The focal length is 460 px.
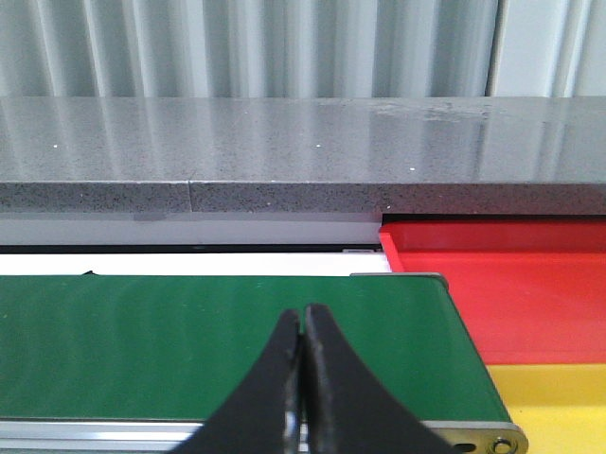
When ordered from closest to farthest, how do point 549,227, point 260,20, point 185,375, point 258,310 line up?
1. point 185,375
2. point 258,310
3. point 549,227
4. point 260,20

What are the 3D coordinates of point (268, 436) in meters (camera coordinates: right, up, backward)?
(-0.005, -0.030, -0.064)

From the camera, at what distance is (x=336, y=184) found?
0.52 m

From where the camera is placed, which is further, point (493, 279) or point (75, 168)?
point (75, 168)

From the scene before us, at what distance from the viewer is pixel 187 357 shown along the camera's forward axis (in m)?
0.29

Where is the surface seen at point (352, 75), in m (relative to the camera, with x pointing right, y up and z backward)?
(0.100, 0.303, -0.993)

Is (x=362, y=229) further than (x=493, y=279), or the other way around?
(x=362, y=229)

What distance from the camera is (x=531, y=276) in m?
0.50

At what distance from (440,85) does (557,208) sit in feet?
1.92

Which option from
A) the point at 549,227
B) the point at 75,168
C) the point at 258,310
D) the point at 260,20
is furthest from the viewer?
the point at 260,20

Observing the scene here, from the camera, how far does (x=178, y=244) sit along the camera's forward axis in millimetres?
577

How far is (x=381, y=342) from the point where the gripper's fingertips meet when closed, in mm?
198

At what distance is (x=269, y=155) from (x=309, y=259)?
0.523 ft

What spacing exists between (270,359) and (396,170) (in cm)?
48.5

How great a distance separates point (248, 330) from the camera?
0.32 m

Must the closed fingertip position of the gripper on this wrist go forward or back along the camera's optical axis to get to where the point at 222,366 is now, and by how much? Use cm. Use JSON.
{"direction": "forward", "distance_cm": 16.6}

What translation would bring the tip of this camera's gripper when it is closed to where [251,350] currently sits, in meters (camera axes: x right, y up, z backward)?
(-0.036, -0.053, -0.180)

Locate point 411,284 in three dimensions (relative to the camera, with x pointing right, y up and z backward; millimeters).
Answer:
(83, -53, -366)

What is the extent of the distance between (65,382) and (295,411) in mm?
252

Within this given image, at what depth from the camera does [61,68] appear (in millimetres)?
999

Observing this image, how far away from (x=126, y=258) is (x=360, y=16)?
26.92 inches

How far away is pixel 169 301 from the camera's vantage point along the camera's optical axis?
0.35 metres

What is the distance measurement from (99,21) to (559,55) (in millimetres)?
955

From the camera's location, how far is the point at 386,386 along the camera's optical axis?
267 mm

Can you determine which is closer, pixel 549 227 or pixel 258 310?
pixel 258 310

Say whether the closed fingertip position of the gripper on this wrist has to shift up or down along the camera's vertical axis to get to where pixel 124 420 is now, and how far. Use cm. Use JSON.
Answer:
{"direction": "down", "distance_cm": 7.7}

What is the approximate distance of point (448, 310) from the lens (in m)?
0.33
